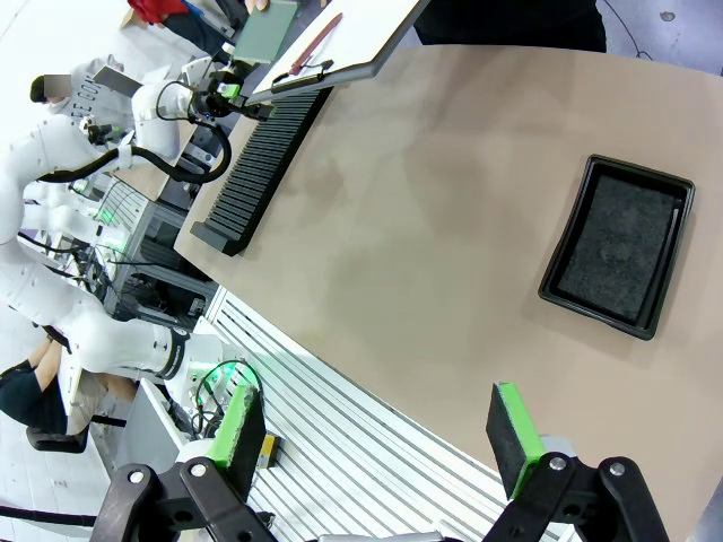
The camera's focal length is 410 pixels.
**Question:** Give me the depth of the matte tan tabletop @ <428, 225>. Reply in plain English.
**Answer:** The z-distance from the camera to the matte tan tabletop @ <428, 225> is 22.4 in.

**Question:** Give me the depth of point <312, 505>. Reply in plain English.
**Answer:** The z-distance from the camera to point <312, 505> is 27.7 in.

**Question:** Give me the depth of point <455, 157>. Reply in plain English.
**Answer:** The z-distance from the camera to point <455, 157> is 22.7 in.

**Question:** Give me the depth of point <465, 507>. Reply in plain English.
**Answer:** The z-distance from the camera to point <465, 507> is 21.4 in.

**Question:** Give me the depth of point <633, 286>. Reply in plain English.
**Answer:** The z-distance from the camera to point <633, 286> is 14.6 in.

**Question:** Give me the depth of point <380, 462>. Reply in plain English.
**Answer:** The z-distance from the camera to point <380, 462> is 25.8 in.

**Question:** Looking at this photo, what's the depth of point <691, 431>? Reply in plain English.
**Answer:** Looking through the camera, point <691, 431> is about 11.6 in away.

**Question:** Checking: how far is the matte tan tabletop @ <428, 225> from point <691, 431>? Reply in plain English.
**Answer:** distance from the matte tan tabletop @ <428, 225> to point <691, 431> is roughly 17.0 in

